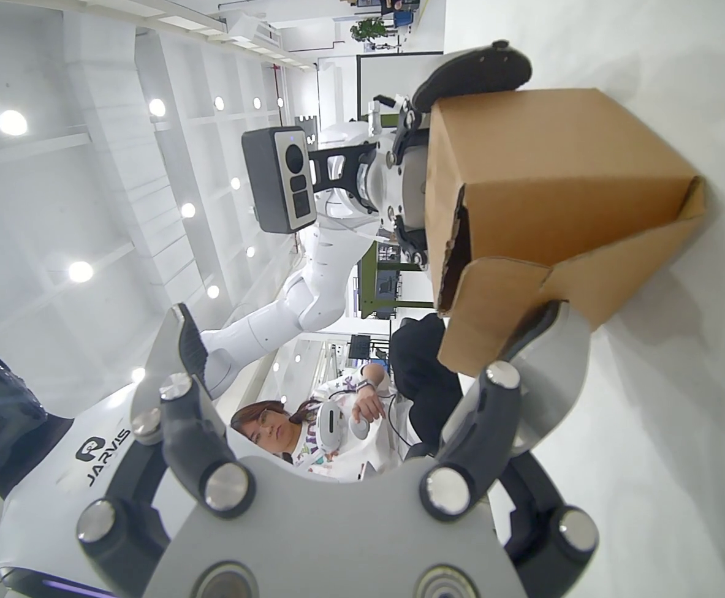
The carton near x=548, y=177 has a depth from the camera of 0.09 metres.
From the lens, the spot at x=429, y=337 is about 0.73 metres away.
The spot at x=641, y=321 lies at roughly 0.11 metres from the camera.
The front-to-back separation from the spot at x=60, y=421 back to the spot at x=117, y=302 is 3.53 metres.
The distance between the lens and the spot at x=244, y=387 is 5.05 metres.
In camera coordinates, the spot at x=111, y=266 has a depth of 3.81 metres.
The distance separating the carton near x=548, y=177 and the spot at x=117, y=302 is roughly 5.22 metres.
